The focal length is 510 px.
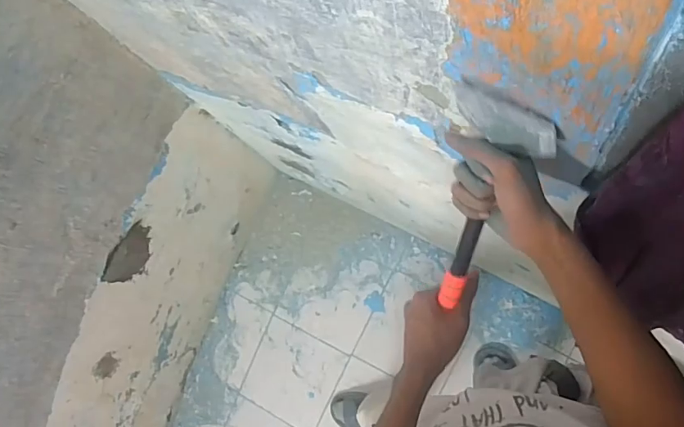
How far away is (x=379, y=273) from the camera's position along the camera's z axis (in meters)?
1.59

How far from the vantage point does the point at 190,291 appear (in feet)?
4.95

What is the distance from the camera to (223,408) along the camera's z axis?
162.3cm

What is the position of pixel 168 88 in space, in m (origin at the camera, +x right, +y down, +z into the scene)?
(-0.405, -0.304, 1.102)

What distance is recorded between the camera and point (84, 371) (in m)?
1.15

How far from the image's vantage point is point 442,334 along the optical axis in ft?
1.77

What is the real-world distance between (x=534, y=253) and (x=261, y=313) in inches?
52.54

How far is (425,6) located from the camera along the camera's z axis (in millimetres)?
361

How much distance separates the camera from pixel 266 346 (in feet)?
5.35

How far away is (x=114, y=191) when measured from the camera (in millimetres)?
1096

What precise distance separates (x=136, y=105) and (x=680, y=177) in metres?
1.05

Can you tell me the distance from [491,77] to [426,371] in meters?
0.31

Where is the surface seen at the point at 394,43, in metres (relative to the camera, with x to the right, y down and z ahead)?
(0.042, -0.158, 0.447)

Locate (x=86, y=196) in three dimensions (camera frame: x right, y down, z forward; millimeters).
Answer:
(-564, -67, 1017)

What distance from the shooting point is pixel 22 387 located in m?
0.94
